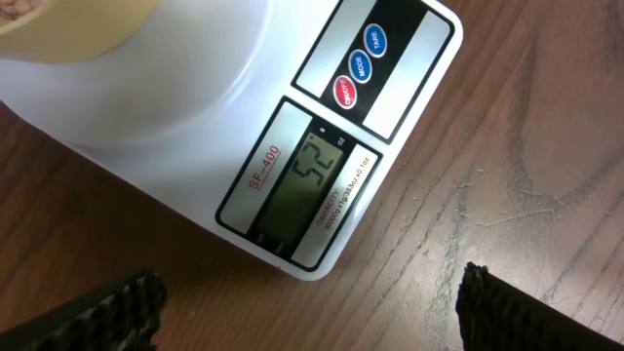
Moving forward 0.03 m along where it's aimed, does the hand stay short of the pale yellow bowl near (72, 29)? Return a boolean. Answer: true
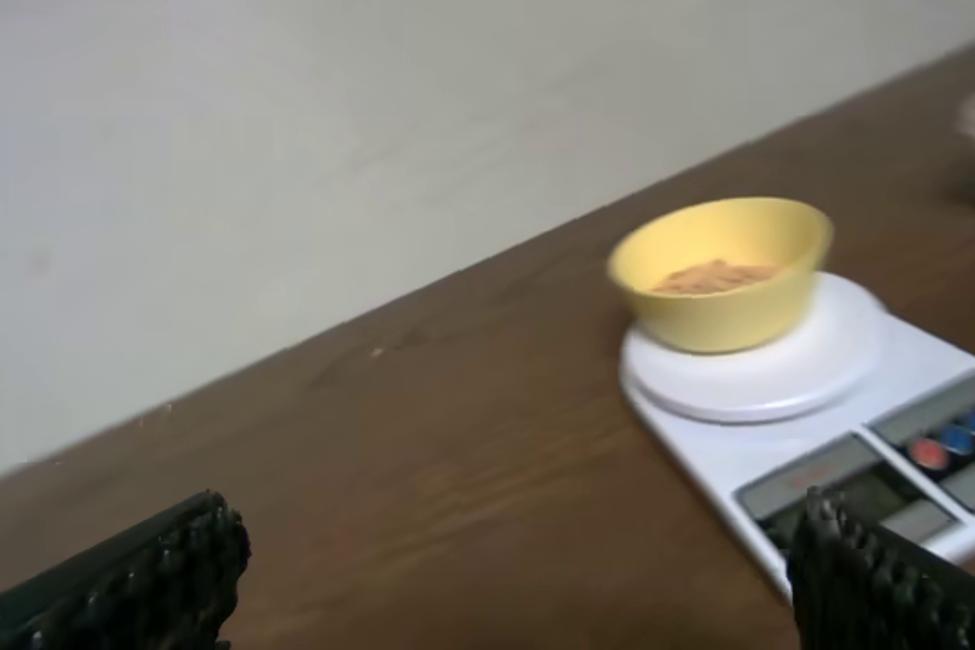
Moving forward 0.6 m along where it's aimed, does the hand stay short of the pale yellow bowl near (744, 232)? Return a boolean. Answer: false
